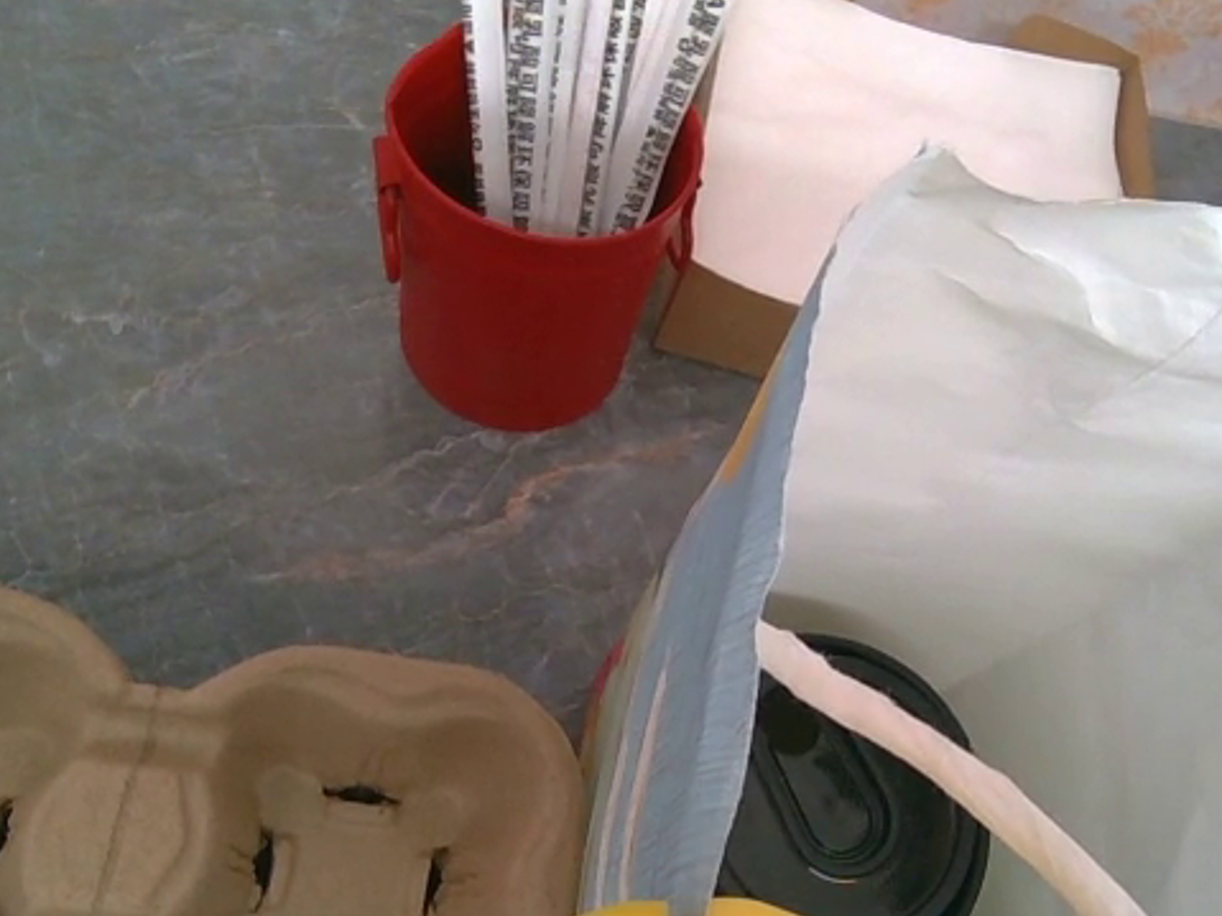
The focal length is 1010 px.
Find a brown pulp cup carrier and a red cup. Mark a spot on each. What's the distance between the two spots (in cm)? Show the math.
Brown pulp cup carrier: pixel (218, 861), depth ≈ 23.6 cm
Red cup: pixel (519, 320), depth ≈ 33.5 cm
Gap in the image plane ≈ 16.3 cm
Depth gap = 33.5 − 23.6 = 9.9 cm
Straight-line distance = √(gap in the image plane² + depth gap²) = √(16.3² + 9.9²) = 19.1 cm
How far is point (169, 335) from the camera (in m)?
0.376
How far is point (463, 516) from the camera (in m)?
0.378
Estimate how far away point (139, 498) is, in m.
0.351
